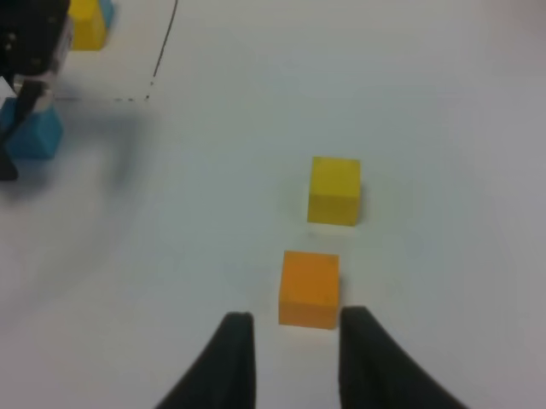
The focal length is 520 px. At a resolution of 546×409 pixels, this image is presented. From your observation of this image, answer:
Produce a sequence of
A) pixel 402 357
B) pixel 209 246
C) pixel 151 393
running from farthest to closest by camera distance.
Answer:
1. pixel 209 246
2. pixel 151 393
3. pixel 402 357

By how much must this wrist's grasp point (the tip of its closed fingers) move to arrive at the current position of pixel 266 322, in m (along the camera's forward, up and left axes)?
(0.266, -0.057, 0.009)

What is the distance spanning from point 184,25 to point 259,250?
0.334 metres

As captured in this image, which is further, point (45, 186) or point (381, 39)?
point (381, 39)

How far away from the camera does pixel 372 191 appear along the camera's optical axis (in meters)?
0.464

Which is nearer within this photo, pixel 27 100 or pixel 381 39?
pixel 27 100

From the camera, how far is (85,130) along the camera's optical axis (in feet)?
1.684

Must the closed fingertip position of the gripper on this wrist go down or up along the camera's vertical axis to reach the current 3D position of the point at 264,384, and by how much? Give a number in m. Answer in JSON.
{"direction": "down", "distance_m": 0.093}

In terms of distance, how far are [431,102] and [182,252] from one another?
0.981 ft

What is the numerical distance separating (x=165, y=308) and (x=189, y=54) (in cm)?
31.8

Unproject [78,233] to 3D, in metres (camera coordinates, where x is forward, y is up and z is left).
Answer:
(0.436, -0.024, 0.163)

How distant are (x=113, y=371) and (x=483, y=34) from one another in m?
0.534

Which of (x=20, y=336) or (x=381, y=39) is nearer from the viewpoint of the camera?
(x=20, y=336)

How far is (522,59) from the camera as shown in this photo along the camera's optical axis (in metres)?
0.580

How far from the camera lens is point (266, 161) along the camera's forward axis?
48.7 centimetres

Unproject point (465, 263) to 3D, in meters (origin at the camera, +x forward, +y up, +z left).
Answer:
(0.417, -0.047, -0.152)

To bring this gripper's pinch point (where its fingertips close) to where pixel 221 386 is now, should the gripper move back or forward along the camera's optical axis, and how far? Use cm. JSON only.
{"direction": "back", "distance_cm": 3.5}

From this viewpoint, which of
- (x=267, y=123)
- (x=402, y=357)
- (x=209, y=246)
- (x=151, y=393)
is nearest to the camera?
(x=402, y=357)

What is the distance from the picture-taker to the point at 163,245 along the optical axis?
42.8 centimetres

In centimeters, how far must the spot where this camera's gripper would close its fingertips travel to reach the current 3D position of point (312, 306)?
24.5

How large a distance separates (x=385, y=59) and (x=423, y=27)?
0.080 m

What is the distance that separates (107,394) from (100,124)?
0.272 meters

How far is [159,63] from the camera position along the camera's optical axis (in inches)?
22.84

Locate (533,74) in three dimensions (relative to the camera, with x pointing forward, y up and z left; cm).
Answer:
(56.3, 14.0, -27.7)

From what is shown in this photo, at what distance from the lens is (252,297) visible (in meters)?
0.399

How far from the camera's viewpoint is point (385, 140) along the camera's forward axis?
1.653ft

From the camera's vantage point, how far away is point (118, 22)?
0.628 meters
